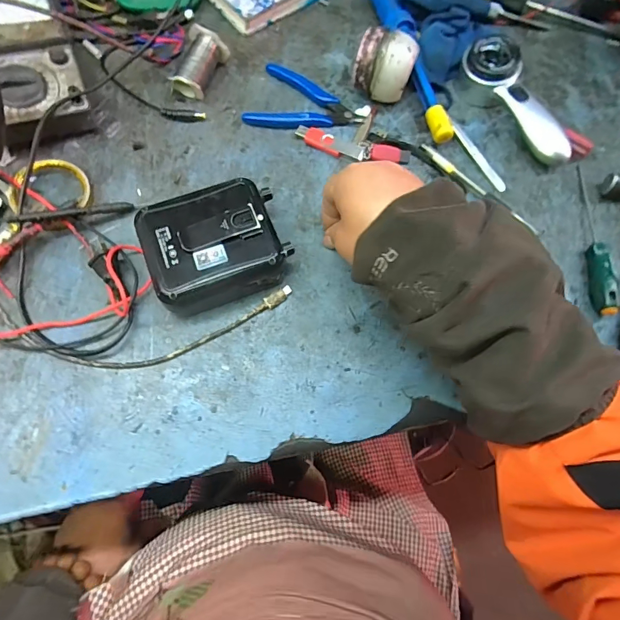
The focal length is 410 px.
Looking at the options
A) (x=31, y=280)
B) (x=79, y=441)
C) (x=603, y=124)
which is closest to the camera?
(x=79, y=441)

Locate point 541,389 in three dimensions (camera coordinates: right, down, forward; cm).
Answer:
(13.9, 4.8, 24.5)

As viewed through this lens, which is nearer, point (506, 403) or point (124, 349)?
point (506, 403)

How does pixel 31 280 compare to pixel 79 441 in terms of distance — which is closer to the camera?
pixel 79 441

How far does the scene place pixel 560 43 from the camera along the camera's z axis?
0.488m

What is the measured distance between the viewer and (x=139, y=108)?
43.5 centimetres

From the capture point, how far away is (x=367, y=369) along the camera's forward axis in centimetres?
35.1

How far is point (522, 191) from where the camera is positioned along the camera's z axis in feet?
1.360

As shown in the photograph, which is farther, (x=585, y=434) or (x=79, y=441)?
(x=79, y=441)

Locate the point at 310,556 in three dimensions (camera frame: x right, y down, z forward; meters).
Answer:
(0.000, 0.205, 0.338)

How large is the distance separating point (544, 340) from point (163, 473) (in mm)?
288

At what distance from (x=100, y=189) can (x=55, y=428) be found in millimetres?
227

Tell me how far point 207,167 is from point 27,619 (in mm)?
440

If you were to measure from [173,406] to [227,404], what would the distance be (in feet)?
0.147

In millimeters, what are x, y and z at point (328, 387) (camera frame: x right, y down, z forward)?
(16, 65, 343)

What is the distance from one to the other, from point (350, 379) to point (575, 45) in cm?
49.4

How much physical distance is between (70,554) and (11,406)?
0.637ft

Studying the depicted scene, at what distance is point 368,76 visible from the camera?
0.406m

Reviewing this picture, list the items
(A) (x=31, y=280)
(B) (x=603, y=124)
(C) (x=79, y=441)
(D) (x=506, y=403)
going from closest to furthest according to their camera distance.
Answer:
(D) (x=506, y=403)
(C) (x=79, y=441)
(A) (x=31, y=280)
(B) (x=603, y=124)

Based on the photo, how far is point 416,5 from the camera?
44.9 centimetres

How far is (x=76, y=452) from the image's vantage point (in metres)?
0.320

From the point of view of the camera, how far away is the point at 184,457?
1.061 feet

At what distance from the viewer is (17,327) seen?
34.9cm
